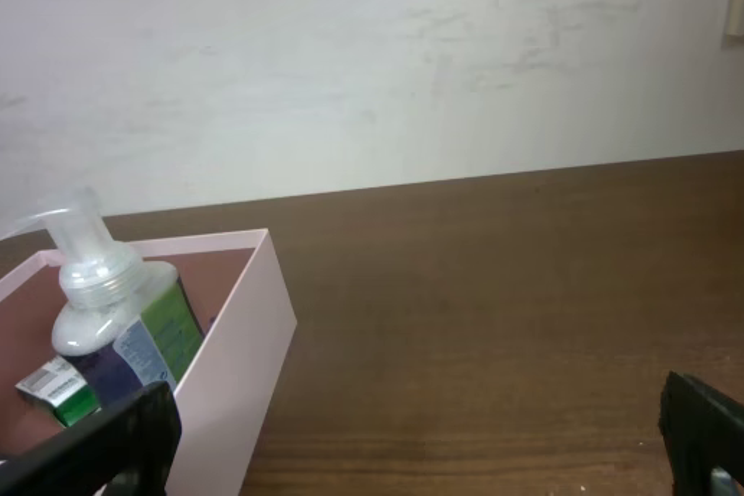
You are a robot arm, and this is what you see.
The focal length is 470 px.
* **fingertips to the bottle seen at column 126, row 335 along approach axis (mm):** 138
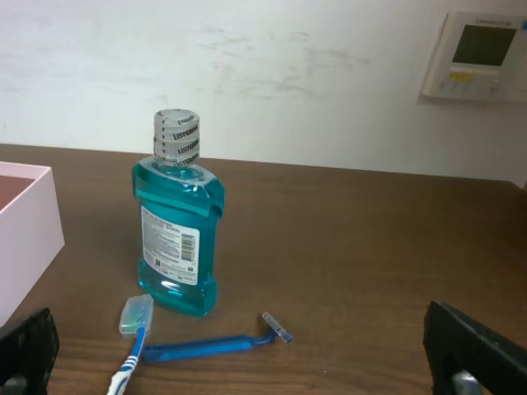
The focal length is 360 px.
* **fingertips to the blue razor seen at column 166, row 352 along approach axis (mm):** 125
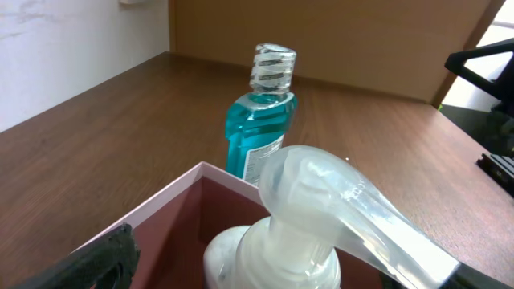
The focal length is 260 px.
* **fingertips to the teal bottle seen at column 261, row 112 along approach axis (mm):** 125
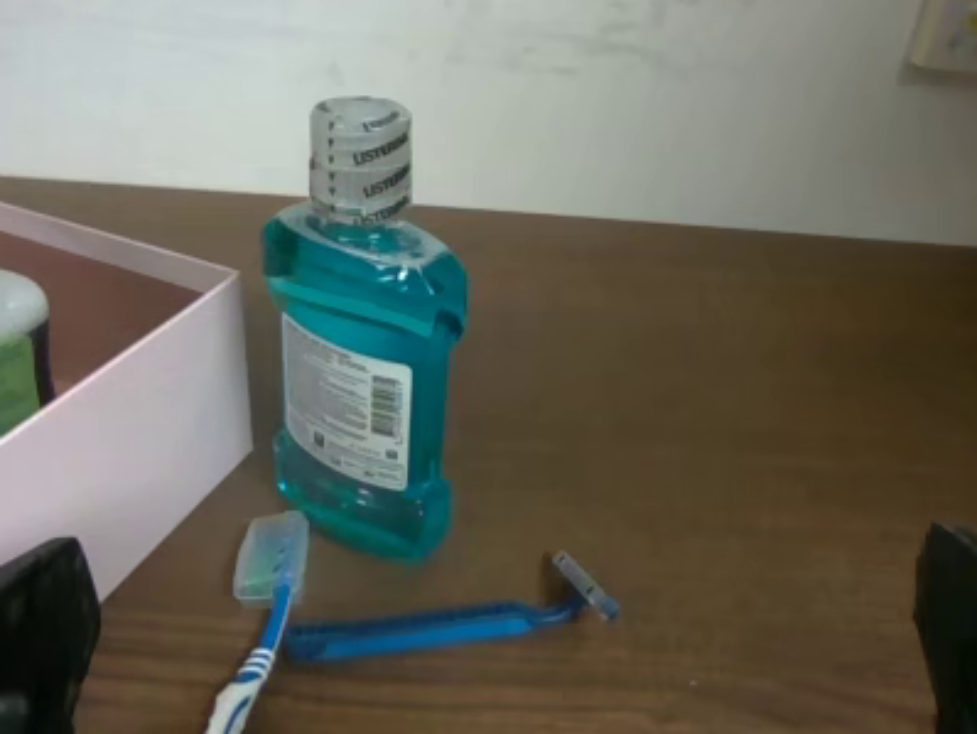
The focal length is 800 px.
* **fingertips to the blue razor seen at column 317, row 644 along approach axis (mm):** 123
